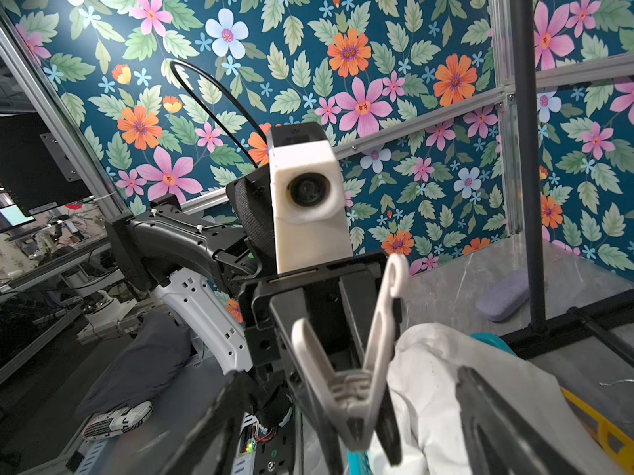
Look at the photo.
- The point at (312, 198) and the point at (452, 254): how much farther off is the second one?
- 27.4 in
- In this photo, does the point at (94, 409) lie less than 40 in from the point the shot was taken from? Return a boolean.
- True
- Is the camera more than 30 in away from the point at (131, 234)? Return a boolean.
- False
- Tell me the distance from the camera to the point at (270, 107).
- 24.8 in
